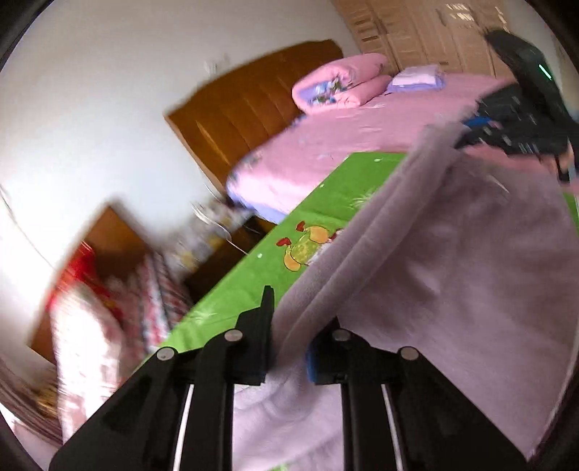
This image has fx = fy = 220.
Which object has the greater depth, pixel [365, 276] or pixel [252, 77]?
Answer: Pixel [252, 77] sits farther back.
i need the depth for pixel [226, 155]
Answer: The depth is 1.27 m.
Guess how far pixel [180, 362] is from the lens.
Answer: 0.06 m, roughly.
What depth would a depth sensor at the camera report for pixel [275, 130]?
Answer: Depth: 1.39 m.
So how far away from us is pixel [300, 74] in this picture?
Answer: Pixel [300, 74] sits about 1.39 m away.
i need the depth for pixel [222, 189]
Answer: It's about 1.36 m away.
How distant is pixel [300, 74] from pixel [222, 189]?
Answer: About 1.09 m apart.
